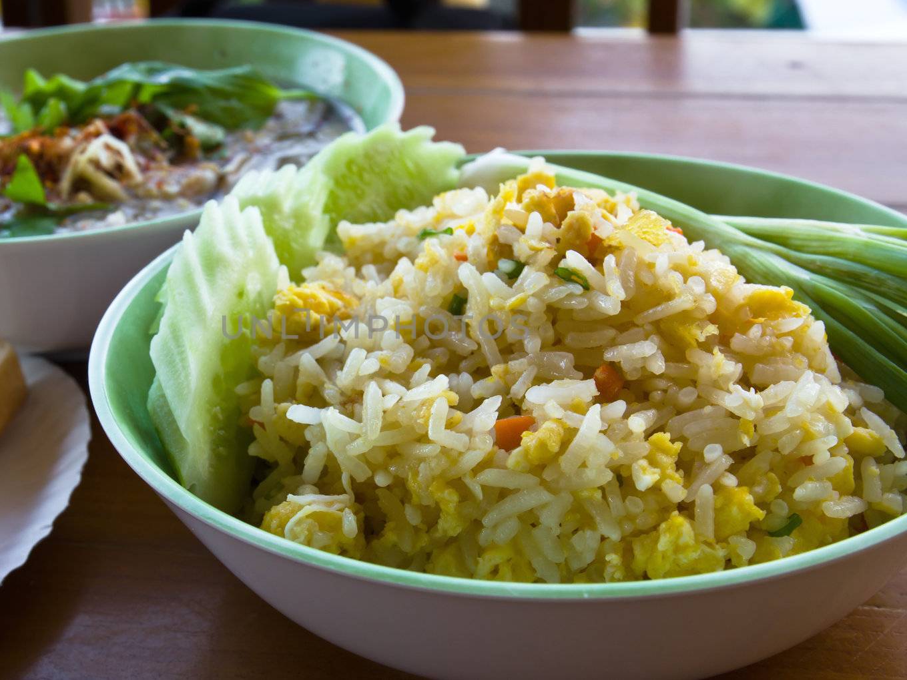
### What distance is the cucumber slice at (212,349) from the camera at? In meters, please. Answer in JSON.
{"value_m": 0.324}

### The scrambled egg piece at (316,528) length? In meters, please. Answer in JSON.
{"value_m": 0.019}

